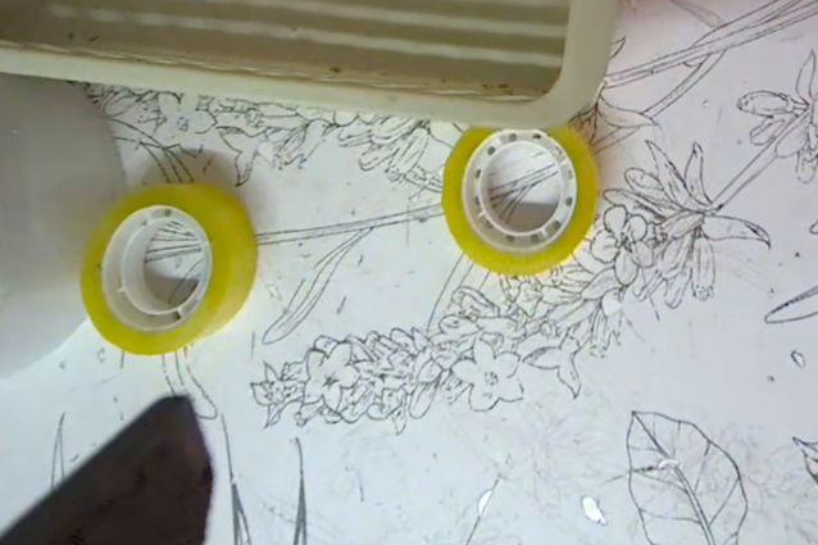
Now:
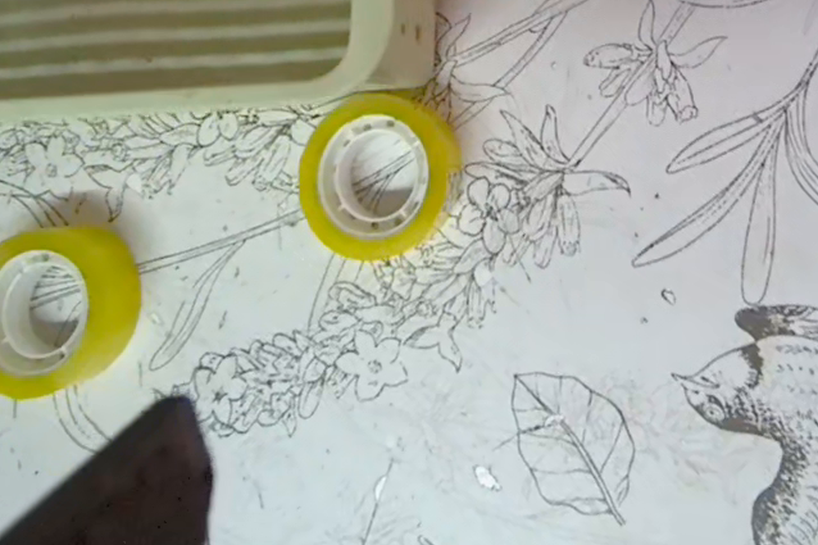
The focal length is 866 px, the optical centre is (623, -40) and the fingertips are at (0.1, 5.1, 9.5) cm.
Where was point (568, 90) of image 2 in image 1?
[717, 131]
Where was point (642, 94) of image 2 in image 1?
[794, 148]
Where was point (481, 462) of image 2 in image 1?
[590, 493]
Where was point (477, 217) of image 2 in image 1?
[610, 244]
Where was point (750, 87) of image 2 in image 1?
out of view
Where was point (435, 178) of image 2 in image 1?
[581, 203]
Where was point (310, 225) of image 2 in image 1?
[447, 226]
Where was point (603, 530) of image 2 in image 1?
out of view
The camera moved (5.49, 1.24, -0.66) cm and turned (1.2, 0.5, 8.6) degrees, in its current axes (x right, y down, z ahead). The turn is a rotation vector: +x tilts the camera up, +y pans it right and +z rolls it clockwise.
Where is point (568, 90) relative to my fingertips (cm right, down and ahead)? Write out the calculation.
Match in image 1: (717, 131)
Lens distortion: small
Without the rotation = (717, 131) rotated by (-1.2, -0.5, -8.6) degrees = (736, 134)
Parallax in x = 736 − 568 = 168 px
Pixels from centre = 736 − 623 = 113 px
Depth = (focal length × move right − pixels from centre × move ahead) / parallax = (866 × 5.49 − 113 × (-0.66)) / 168 = (4754.34 − (-74.58)) / 168 = 4828.92 / 168 = 28.7 cm
Right of the camera ≈ -1.8 cm
Down from the camera ≈ 4.0 cm
From the fingertips = (right, down, depth) − fingertips = (-1.8, 4.0, 28.7) − (0.1, 5.1, 9.5) = (-1.9, -1.1, 19.2) cm
Between the fingers? no
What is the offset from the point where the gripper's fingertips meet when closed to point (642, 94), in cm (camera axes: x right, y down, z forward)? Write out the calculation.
Match in image 1: (794, 148)
Lens distortion: small
Without the rotation = (794, 148) rotated by (-1.2, -0.5, -8.6) degrees = (815, 139)
Parallax in x = 815 − 642 = 173 px
Pixels from centre = 815 − 623 = 192 px
Depth = (focal length × move right − pixels from centre × move ahead) / parallax = (866 × 5.49 − 192 × (-0.66)) / 173 = (4754.34 − (-126.72)) / 173 = 4881.06 / 173 = 28.2 cm
Right of the camera ≈ 0.6 cm
Down from the camera ≈ 4.1 cm
From the fingertips = (right, down, depth) − fingertips = (0.6, 4.1, 28.2) − (0.1, 5.1, 9.5) = (0.5, -1.0, 18.7) cm
Between the fingers? no
